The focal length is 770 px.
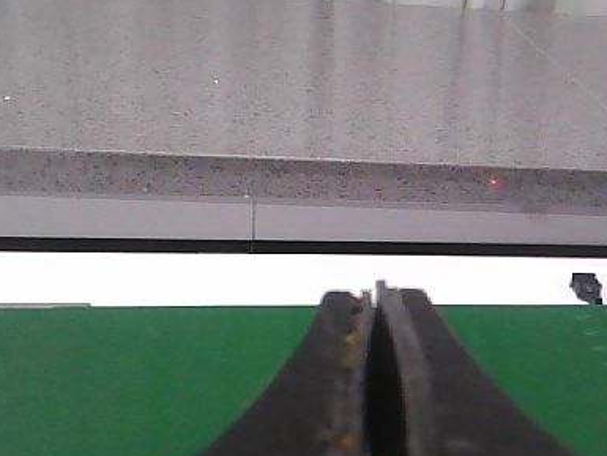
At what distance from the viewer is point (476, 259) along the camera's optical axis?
0.705 metres

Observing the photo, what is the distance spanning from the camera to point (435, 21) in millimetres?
1126

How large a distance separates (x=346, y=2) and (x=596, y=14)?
1.405 feet

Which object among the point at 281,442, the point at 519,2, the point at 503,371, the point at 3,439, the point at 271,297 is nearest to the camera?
the point at 281,442

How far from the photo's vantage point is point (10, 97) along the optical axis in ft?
2.448

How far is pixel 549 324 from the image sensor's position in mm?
509

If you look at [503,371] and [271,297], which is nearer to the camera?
[503,371]

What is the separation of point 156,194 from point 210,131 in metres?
0.076

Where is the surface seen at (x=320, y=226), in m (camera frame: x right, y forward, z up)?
(0.016, 0.700, 0.001)

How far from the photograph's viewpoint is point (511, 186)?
676mm

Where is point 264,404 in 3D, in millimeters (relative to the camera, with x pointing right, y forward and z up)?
(-4, 85, -19)

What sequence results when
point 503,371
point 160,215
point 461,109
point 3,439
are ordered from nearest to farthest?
point 3,439
point 503,371
point 160,215
point 461,109

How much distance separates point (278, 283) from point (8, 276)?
21.5 cm

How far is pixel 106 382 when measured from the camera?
17.67 inches

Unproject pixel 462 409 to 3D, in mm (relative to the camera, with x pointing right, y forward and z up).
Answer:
(17, 83, -19)

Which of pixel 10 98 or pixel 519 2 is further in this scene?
pixel 519 2

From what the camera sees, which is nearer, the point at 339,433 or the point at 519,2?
the point at 339,433

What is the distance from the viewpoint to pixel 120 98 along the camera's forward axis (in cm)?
75.8

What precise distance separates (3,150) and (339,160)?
10.65 inches

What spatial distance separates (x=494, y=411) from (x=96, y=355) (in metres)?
0.413

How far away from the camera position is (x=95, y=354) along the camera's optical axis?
1.540ft

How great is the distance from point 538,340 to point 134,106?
44.0 centimetres

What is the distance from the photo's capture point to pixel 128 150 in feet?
2.142
